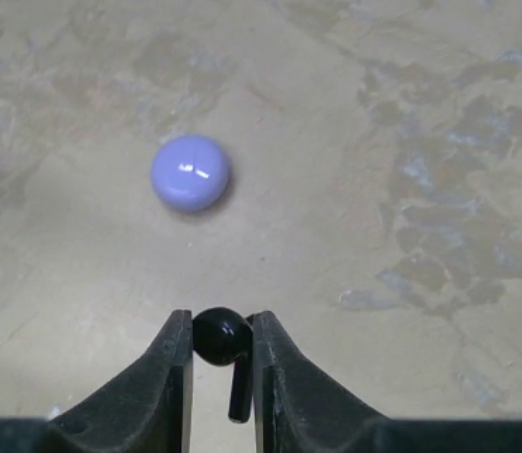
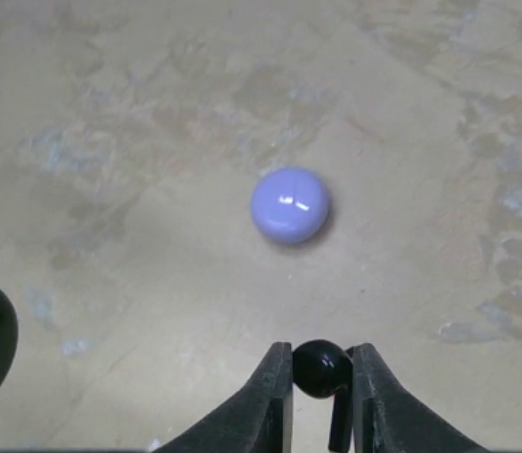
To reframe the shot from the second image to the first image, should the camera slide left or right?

right

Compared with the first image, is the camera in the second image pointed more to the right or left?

left

